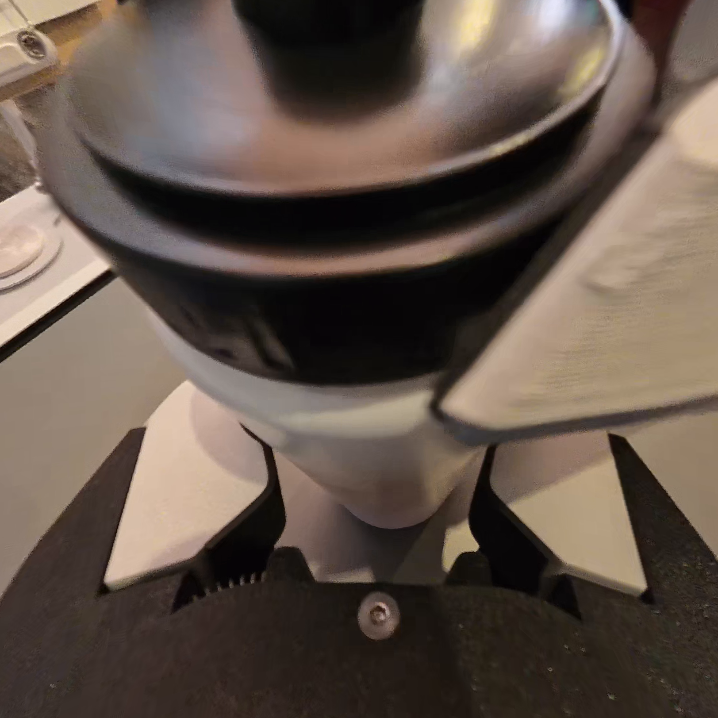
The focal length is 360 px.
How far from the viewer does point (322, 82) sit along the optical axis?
0.037 m

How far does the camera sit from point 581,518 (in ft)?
0.209

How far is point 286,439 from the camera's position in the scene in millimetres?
62

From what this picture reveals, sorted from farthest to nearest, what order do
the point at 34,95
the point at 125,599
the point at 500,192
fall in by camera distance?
the point at 34,95 → the point at 125,599 → the point at 500,192

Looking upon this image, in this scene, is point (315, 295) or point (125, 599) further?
point (125, 599)

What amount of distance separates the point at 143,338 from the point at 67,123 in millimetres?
276

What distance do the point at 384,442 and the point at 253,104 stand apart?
45 millimetres

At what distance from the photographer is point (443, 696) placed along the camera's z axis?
1.61 inches

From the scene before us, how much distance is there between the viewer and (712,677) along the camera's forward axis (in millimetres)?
44

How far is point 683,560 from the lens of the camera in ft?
0.185

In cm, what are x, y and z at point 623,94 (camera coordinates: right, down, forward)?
(2.7, -2.7, 3.5)

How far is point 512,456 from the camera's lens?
0.254 ft

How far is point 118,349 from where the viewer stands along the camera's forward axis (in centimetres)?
28.1

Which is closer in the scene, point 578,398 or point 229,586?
point 578,398

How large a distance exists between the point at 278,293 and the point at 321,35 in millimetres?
28

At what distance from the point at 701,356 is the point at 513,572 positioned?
0.054 metres

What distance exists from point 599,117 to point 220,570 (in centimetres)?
8.4

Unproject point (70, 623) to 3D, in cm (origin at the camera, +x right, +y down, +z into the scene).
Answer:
(-4.1, 3.8, 5.3)

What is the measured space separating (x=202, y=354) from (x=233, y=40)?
0.037 m

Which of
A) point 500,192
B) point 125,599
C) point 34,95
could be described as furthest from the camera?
point 34,95

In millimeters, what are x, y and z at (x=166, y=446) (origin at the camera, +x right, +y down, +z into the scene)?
(-43, 20, 83)

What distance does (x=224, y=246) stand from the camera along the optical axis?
0.034 m
